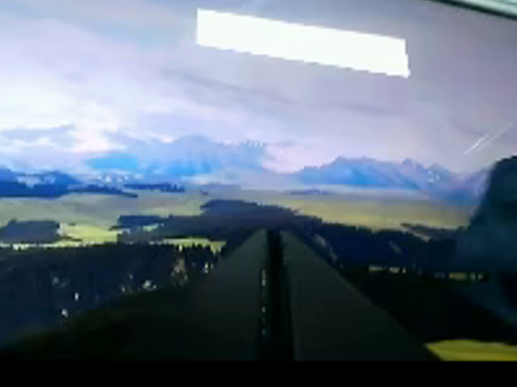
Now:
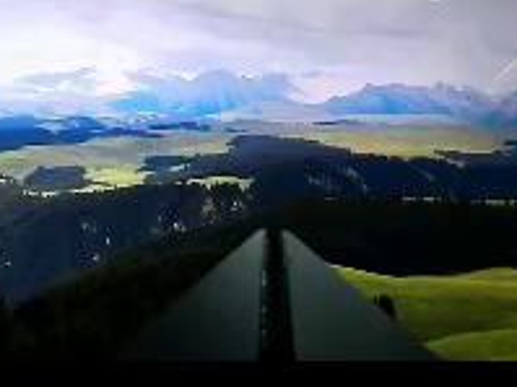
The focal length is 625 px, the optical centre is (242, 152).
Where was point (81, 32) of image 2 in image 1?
[64, 90]
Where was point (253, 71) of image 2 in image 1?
[229, 138]
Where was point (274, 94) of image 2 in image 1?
[248, 161]
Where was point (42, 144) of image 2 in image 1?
[17, 197]
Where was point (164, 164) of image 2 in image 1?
[138, 224]
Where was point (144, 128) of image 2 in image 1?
[120, 187]
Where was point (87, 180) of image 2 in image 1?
[59, 235]
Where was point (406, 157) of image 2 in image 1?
[374, 228]
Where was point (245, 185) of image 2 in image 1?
[216, 248]
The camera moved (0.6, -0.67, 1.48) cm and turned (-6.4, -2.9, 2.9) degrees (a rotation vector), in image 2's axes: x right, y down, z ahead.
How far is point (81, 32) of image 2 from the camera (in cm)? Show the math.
In image 1: (64, 90)
Lens distortion: small
With the camera's turn undone = (64, 90) rotated by (6.4, 2.9, -2.9) degrees = (90, 28)
Disparity in x = 90 − 81 = 9 px, too small to triangulate
Estimated depth ≈ 66.7 cm
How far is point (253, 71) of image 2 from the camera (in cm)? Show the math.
In image 1: (229, 138)
Lens distortion: small
With the camera's turn undone = (229, 138) rotated by (6.4, 2.9, -2.9) degrees = (258, 68)
Disparity in x = 258 − 253 = 5 px, too small to triangulate
Estimated depth ≈ 70.2 cm
